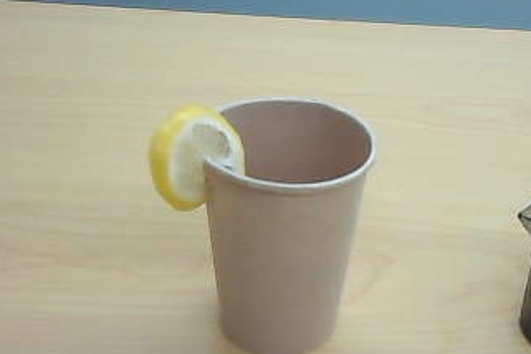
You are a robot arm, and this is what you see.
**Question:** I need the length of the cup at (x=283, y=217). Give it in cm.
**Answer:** 11.0cm

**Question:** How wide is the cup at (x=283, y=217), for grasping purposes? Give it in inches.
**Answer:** 2.3in

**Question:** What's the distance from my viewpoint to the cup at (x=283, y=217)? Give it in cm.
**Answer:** 27.8cm

